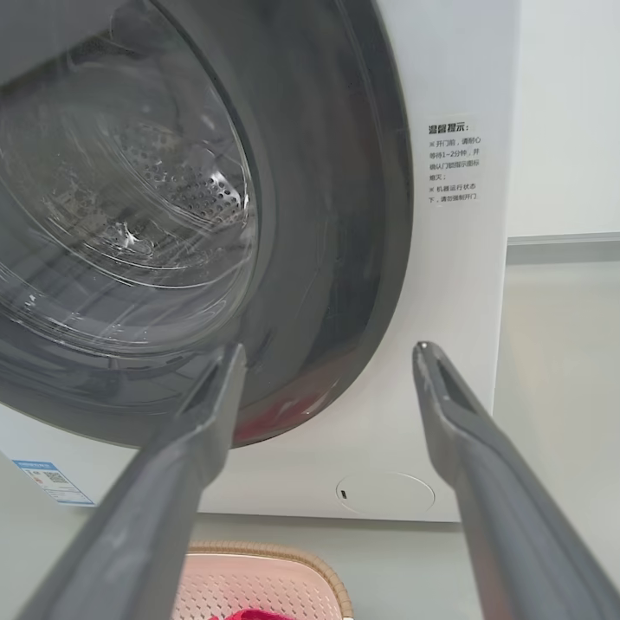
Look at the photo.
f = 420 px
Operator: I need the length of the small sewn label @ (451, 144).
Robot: I'd put the small sewn label @ (451, 144) at 5.1 centimetres.
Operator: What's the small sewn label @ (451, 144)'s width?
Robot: My estimate is 3.5 centimetres.
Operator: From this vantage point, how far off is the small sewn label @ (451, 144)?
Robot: 24.7 centimetres from the camera.
